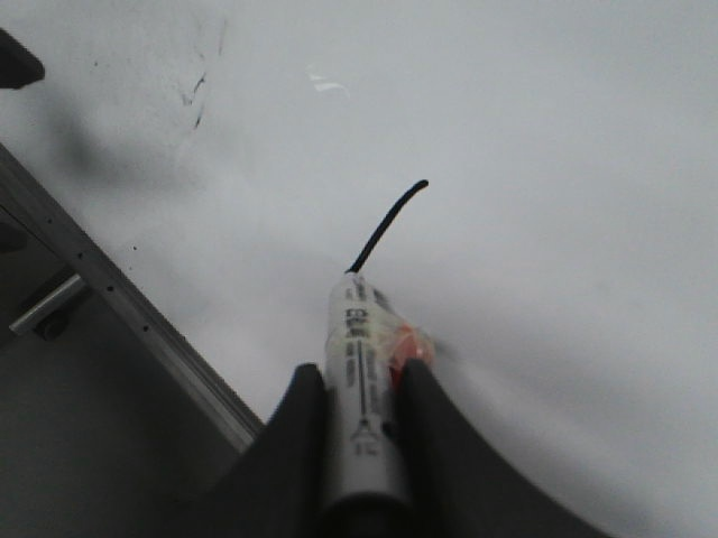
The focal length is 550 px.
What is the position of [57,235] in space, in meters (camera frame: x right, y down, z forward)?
(-0.169, -0.012, 0.306)

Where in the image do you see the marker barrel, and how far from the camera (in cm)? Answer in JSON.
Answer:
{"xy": [362, 371], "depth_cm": 10.3}

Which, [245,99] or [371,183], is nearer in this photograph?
[371,183]

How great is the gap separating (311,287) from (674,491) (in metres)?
0.14

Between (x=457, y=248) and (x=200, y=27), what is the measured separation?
146 mm

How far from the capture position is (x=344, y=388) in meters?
0.10

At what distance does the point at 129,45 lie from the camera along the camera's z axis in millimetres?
260

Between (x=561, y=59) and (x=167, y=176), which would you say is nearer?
(x=561, y=59)

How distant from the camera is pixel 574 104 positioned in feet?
0.51

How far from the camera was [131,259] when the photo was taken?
278 millimetres

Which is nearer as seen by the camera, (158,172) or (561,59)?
(561,59)

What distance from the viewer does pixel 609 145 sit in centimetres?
15.3

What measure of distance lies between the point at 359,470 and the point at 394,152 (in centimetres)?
12.7

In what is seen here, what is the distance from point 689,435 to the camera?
151mm

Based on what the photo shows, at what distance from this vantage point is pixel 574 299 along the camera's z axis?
6.41 inches

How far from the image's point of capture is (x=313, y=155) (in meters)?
0.21

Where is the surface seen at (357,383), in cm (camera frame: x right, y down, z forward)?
(-0.1, 2.3, 10.1)

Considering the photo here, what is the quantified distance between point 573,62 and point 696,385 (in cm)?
9.4
